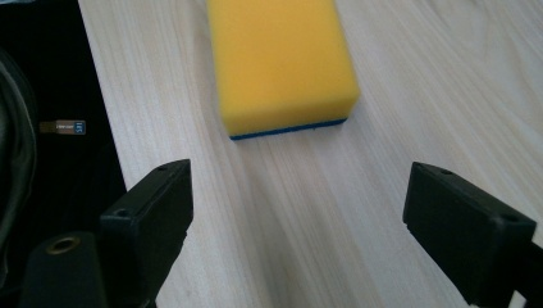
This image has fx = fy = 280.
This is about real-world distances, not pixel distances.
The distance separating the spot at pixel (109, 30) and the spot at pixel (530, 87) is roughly twenty-seven centimetres.
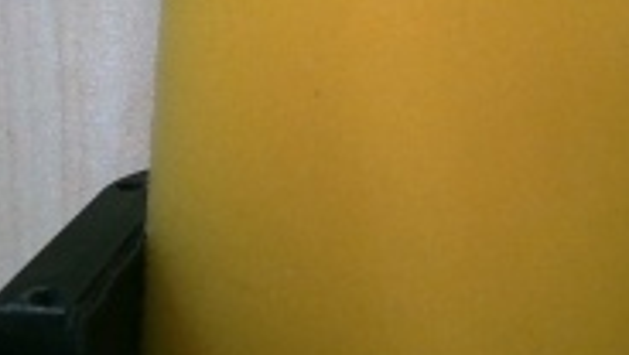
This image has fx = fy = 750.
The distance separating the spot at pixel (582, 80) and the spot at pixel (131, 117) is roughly nine centimetres.
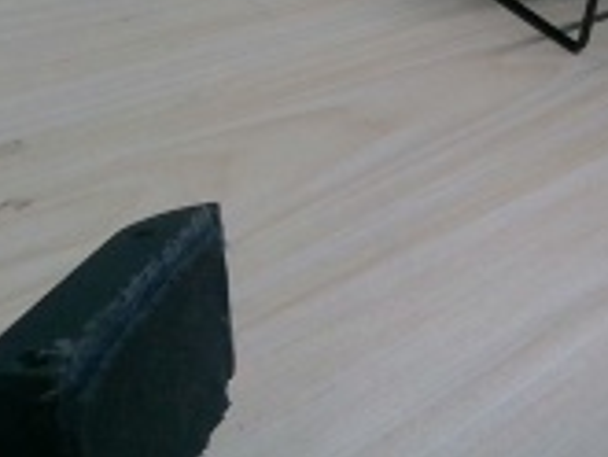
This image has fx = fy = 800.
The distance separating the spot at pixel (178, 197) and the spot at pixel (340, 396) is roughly nine centimetres.
